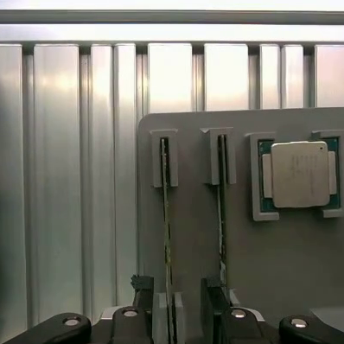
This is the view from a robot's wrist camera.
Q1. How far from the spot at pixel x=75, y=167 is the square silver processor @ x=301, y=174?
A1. 153 mm

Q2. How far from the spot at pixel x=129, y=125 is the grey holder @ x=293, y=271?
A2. 154 mm

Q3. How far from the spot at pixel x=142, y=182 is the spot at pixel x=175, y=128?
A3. 44 mm

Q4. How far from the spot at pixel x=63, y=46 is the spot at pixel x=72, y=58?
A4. 10 mm

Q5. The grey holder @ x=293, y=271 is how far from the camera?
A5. 237 mm

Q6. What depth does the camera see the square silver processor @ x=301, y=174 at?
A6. 224 mm

